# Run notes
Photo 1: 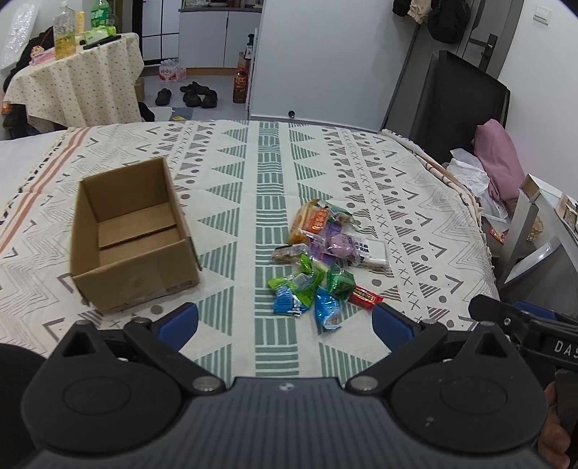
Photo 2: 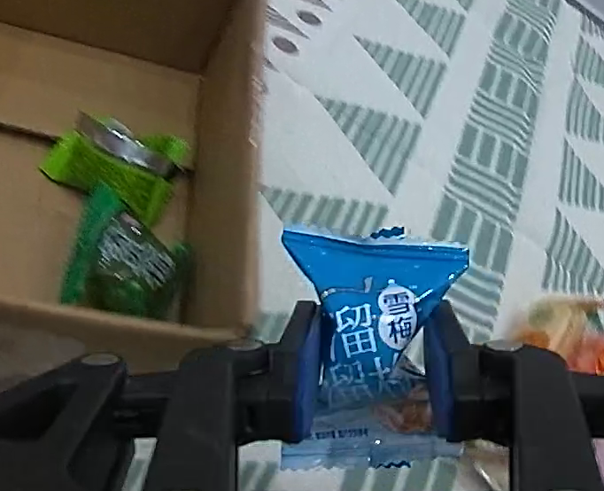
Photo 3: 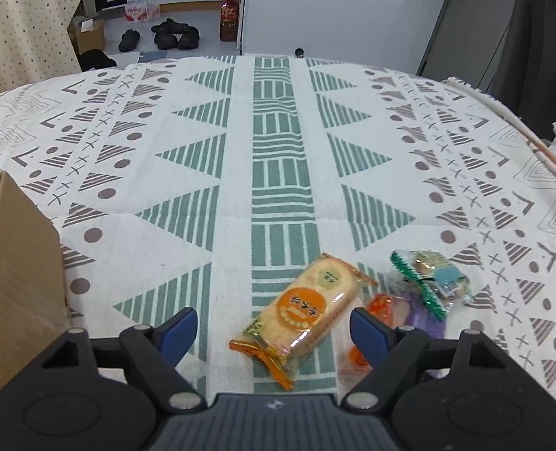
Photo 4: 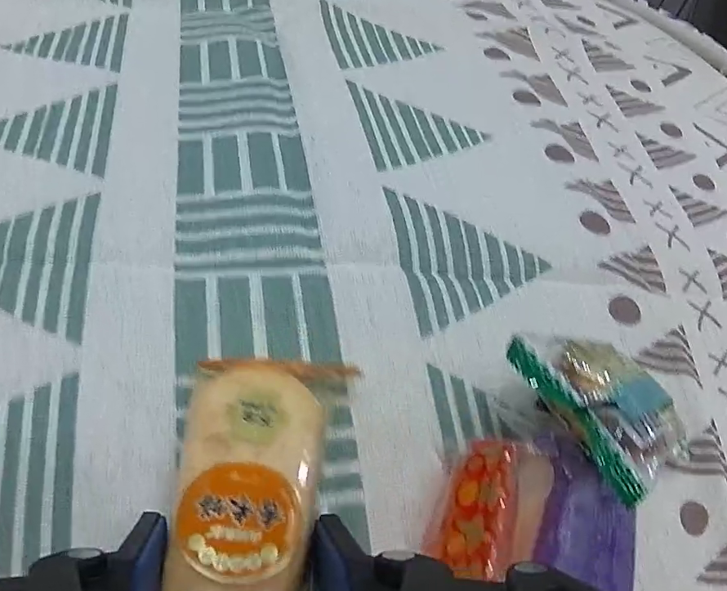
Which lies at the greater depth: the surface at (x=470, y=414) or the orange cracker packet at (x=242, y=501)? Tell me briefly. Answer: The surface at (x=470, y=414) is further away.
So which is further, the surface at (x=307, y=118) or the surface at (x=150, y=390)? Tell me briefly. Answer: I think the surface at (x=307, y=118).
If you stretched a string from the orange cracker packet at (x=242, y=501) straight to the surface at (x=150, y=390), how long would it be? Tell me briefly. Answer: 58 mm or so.
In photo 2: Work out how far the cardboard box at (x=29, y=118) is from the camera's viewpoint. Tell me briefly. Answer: Estimated at 293 mm.
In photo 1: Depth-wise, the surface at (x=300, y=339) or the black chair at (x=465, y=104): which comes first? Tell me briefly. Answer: Going with the surface at (x=300, y=339).
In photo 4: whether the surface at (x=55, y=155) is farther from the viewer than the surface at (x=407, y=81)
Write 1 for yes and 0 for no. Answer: 0
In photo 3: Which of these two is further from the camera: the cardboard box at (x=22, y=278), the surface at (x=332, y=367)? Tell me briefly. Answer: The surface at (x=332, y=367), I'd say.
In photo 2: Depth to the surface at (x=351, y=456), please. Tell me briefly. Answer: Roughly 138 mm from the viewpoint.
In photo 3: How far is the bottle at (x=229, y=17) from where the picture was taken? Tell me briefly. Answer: The camera is 1351 mm from the bottle at (x=229, y=17).
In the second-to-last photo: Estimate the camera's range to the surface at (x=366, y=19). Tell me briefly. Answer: Somewhere near 1108 mm.
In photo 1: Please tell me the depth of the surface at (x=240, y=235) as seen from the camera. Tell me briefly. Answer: 426 mm.
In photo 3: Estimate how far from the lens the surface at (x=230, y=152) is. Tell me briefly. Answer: 292 mm.
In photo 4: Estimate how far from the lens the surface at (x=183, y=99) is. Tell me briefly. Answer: Close to 260 mm.
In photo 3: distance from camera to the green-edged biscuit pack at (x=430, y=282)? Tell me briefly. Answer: About 179 mm from the camera.
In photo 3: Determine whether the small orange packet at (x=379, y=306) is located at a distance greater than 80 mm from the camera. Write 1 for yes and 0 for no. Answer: 1
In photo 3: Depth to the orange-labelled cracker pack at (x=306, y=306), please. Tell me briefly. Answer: That's 179 mm.
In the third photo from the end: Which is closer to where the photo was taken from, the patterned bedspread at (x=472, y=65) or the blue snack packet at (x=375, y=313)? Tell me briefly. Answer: The blue snack packet sits closer.
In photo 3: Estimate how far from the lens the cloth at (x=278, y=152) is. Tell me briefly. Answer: Somewhere near 298 mm.
